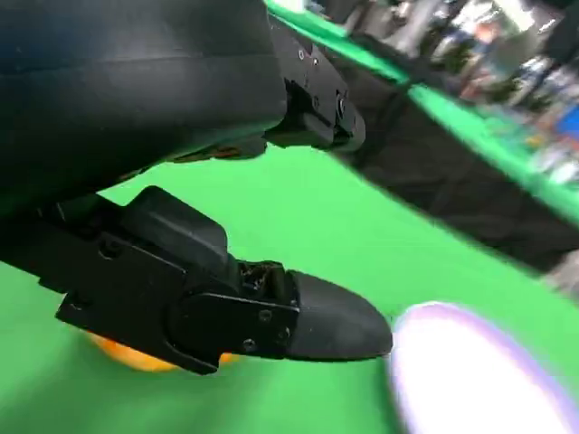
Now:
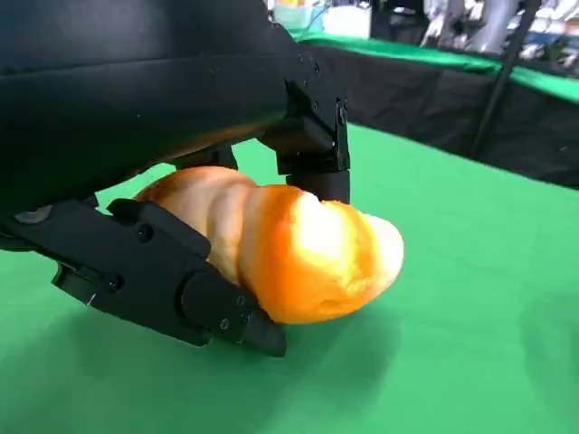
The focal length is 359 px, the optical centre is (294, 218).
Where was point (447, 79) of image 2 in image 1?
[362, 80]
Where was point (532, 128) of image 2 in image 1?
[414, 141]
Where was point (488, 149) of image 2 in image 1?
[379, 149]
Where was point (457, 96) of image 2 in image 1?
[365, 96]
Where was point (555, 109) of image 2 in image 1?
[434, 130]
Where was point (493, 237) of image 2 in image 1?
[348, 255]
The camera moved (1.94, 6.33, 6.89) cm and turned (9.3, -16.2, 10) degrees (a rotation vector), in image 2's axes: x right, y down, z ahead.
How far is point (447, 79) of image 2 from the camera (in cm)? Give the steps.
In image 1: (362, 80)
Lens distortion: small
Corrected for the turn = (362, 80) rotated by (-9.3, 16.2, -10) degrees = (447, 116)
Shift in y = 116 - 79 = 37 px
Pixels from centre = 116 - 218 = -102 px
Depth = (focal length * move down - pixels from centre * move ahead) / shift = (359 * 6.33 - (-102) * 6.89) / 37 = (2272.47 - (-702.78)) / 37 = 2975.25 / 37 = 80.4 cm
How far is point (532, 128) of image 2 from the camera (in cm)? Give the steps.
In image 1: (414, 141)
Lens distortion: small
Corrected for the turn = (414, 141) rotated by (-9.3, 16.2, -10) degrees = (523, 163)
Shift in y = 163 - 128 = 35 px
Pixels from centre = 163 - 218 = -55 px
Depth = (focal length * move down - pixels from centre * move ahead) / shift = (359 * 6.33 - (-55) * 6.89) / 35 = (2272.47 - (-378.95)) / 35 = 2651.42 / 35 = 75.8 cm
